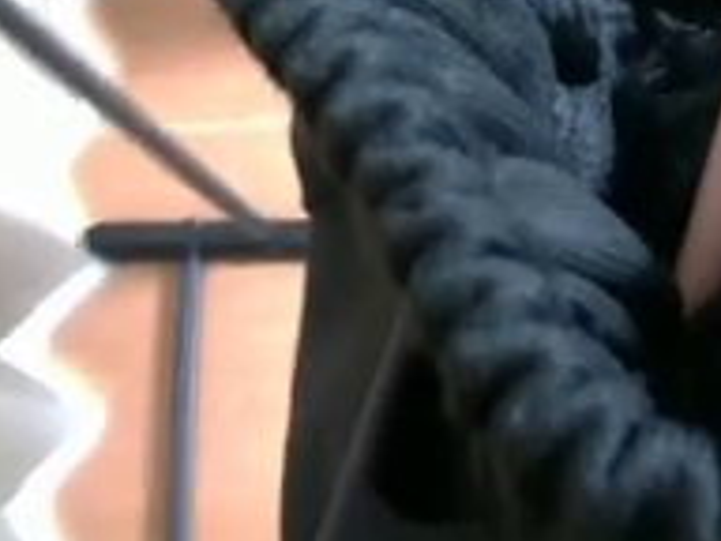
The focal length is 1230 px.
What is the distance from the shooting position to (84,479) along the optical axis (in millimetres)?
1340

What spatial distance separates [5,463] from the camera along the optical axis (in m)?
1.238

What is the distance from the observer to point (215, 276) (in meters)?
1.355

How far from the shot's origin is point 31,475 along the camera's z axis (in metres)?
1.343

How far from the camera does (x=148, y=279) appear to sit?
1.370m

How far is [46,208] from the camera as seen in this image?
4.351 feet
